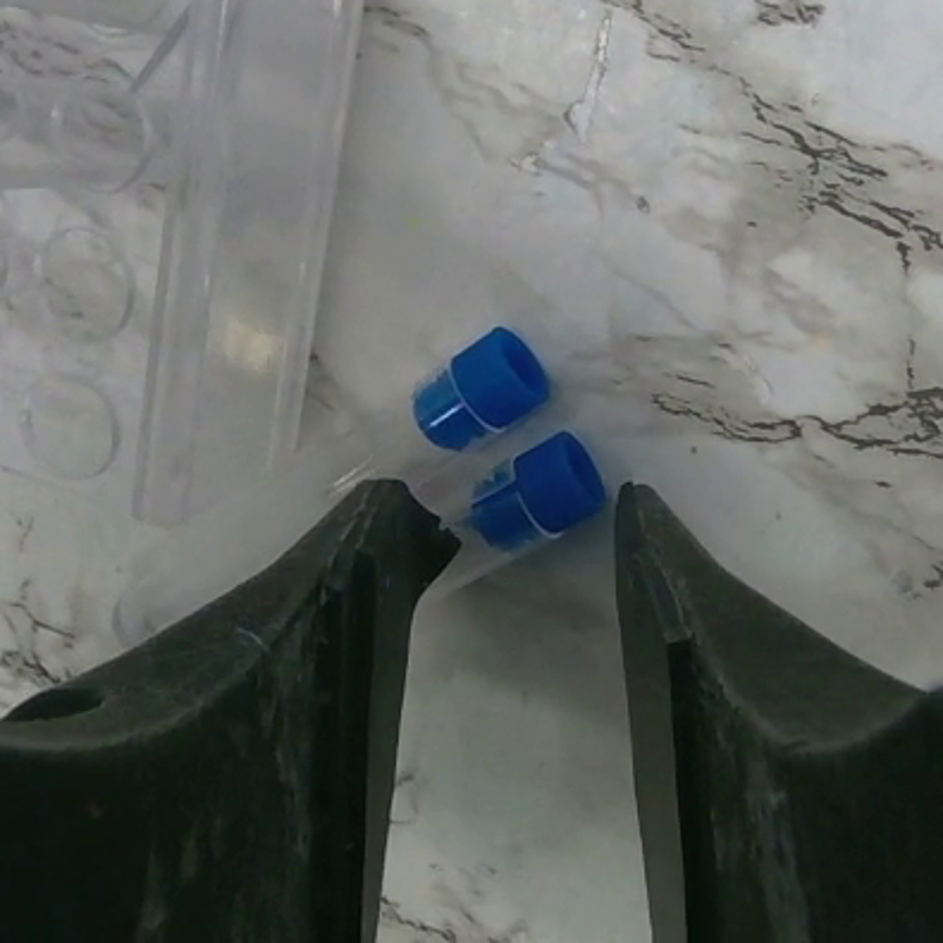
Input: Looking at the picture, what's the actual width of the blue cap at pixel x=490, y=387?
Output: I'd put it at 1.2 cm.
Input: I'm curious how long the blue cap at pixel x=490, y=387 is.
Output: Probably 1.9 cm.
